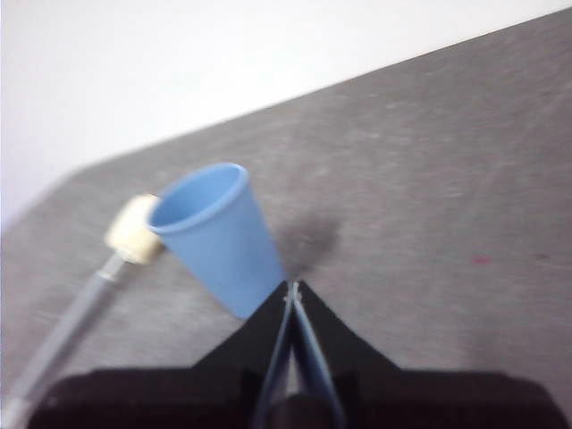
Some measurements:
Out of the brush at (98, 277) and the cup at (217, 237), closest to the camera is the cup.
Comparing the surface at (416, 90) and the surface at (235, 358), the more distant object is the surface at (416, 90).
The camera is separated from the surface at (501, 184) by 336 millimeters.
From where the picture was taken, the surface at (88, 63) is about 840 millimeters away.
